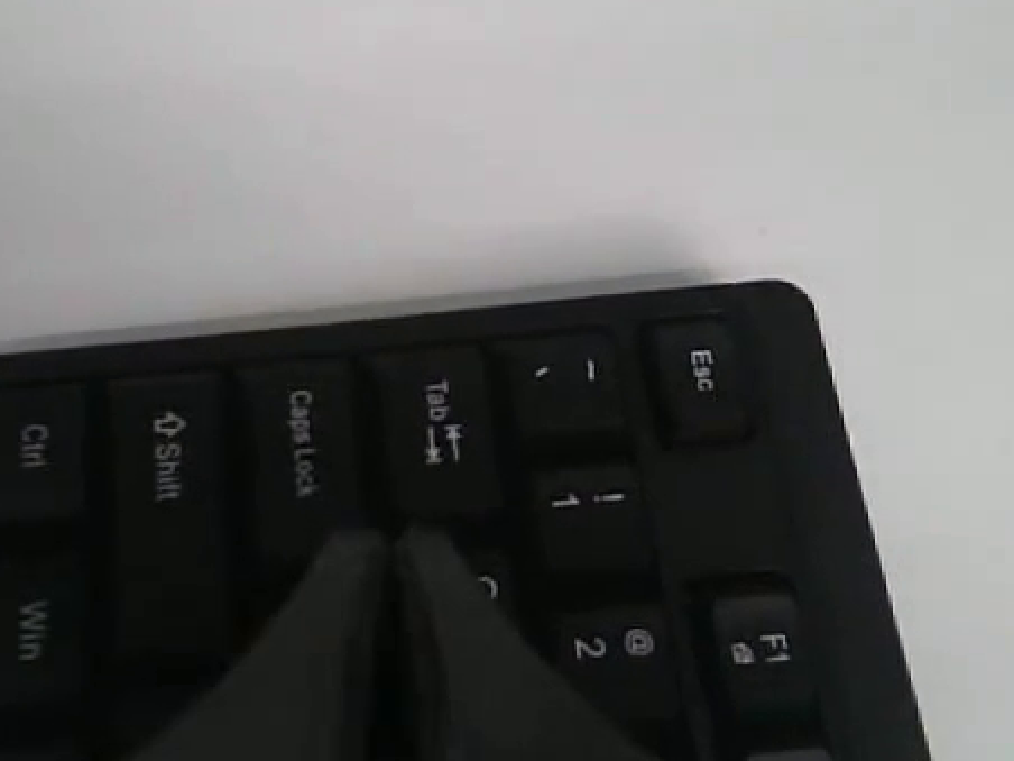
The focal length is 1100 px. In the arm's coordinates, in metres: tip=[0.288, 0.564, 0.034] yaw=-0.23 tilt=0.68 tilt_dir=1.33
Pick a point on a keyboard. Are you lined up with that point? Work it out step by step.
Keyboard: at (90, 524)
Where the gripper would land if it went straight down: (378, 681)
Error right in the picture ≈ -0.039 m
Error up in the picture ≈ 0.019 m
Picture right, in the arm's axes = (cos(yaw), sin(yaw)) = (cos(-0.23), sin(-0.23)) = (0.974, -0.228)
Picture up, in the arm's axes = (-sin(yaw), cos(yaw)) = (0.228, 0.974)
Move = error right · picture right + error up · picture up = -0.039 · (0.974, -0.228) + 0.019 · (0.228, 0.974) = (-0.034, 0.027) m
New position = tip + move = (0.288, 0.564) + (-0.034, 0.027) = (0.254, 0.591) m
Distance to move = √((-0.034)² + 0.027²) = 0.043 m
Lined up (within 0.02 m)? 0.043 ≥ 0.02, so no
